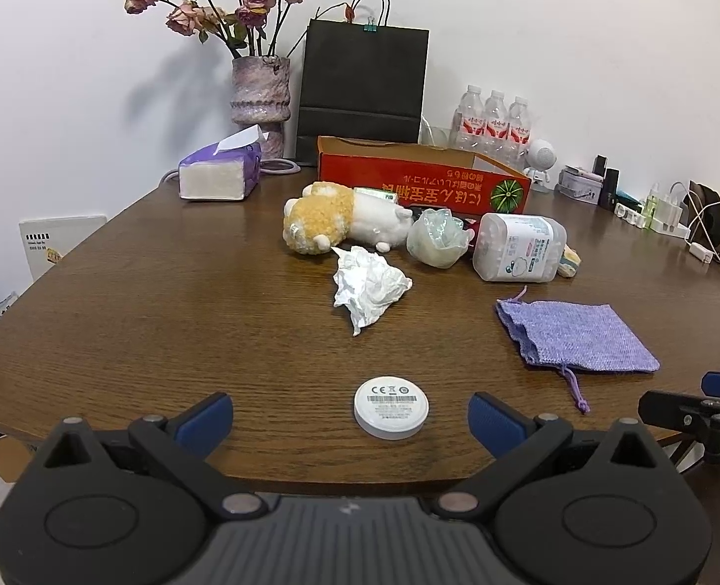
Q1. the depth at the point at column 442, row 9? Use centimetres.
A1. About 68.2 cm

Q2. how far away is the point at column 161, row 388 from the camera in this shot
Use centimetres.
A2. About 19.6 cm

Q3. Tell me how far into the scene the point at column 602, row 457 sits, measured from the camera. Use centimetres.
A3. About 6.6 cm

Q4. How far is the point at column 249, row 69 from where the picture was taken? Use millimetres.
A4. About 638 mm

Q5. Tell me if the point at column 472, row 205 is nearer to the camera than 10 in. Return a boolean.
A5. False

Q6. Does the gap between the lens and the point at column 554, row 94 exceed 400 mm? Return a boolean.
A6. True

